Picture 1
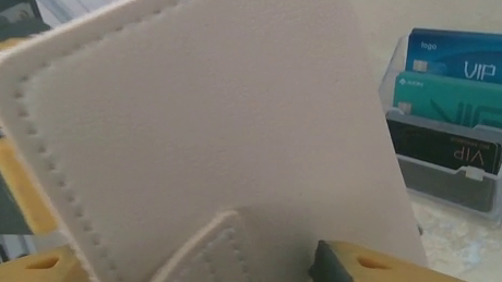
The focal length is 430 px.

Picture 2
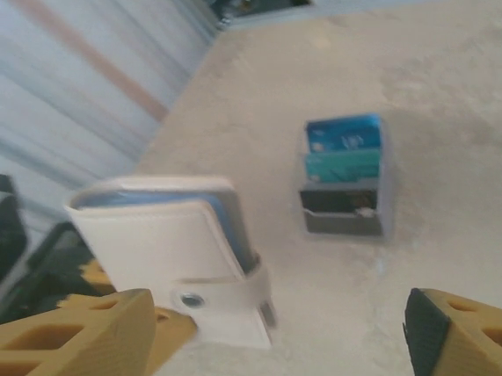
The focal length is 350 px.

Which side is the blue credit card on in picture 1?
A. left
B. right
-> B
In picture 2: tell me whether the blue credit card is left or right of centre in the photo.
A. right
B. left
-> A
